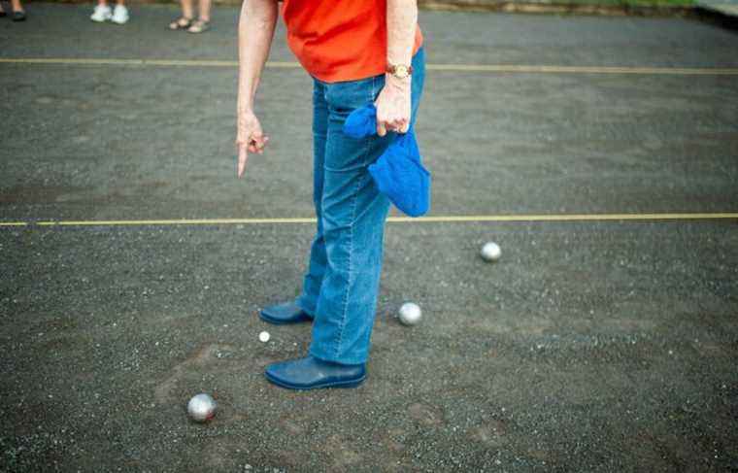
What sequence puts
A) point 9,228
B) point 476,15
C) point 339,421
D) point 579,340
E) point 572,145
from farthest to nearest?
point 476,15
point 572,145
point 9,228
point 579,340
point 339,421

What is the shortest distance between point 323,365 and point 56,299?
1.55m

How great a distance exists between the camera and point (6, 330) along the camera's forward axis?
9.71 feet

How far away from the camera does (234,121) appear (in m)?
5.59

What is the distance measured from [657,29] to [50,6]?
9.87m

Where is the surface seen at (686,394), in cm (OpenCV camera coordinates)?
(151, 75, 286)

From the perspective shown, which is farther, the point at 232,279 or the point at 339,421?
the point at 232,279

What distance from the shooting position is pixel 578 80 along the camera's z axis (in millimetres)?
7445

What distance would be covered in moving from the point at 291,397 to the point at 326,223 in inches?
32.6

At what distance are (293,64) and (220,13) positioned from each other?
301cm

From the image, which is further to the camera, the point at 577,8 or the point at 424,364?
the point at 577,8

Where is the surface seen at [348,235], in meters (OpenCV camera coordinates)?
(-0.08, 0.00, 2.43)

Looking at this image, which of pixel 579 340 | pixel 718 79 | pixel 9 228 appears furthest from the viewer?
pixel 718 79

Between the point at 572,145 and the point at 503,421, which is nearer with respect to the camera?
the point at 503,421

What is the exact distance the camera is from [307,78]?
6879mm

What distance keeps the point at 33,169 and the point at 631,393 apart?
4.29m

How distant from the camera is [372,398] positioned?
273 cm

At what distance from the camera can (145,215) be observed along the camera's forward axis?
13.3 ft

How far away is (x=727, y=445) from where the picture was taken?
8.50 feet

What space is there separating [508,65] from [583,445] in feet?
20.5

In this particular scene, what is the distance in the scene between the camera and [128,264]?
139 inches

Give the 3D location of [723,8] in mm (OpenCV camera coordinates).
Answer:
(6611, -4251, 11203)

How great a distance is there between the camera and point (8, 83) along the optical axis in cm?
596
